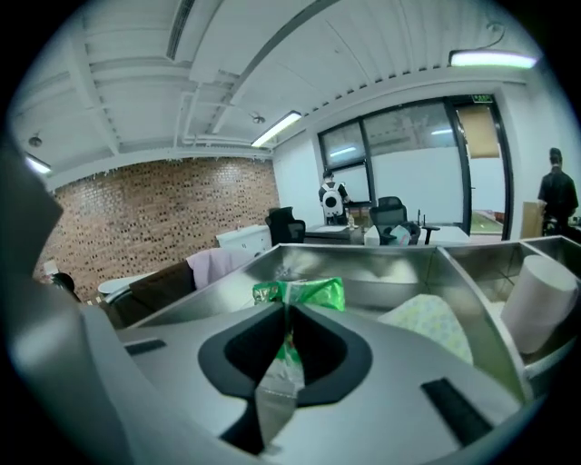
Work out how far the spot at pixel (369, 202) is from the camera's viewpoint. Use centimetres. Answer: Maybe 232.9 cm.
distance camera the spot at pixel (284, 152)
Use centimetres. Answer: About 304.5 cm from the camera.
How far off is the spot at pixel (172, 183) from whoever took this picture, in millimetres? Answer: Maybe 2057 mm.
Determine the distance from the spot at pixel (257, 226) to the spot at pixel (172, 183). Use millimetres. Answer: Just about 2029 mm.
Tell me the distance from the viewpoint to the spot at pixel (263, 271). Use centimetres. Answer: Depth: 27.9 cm.
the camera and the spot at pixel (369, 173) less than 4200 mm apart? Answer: Yep
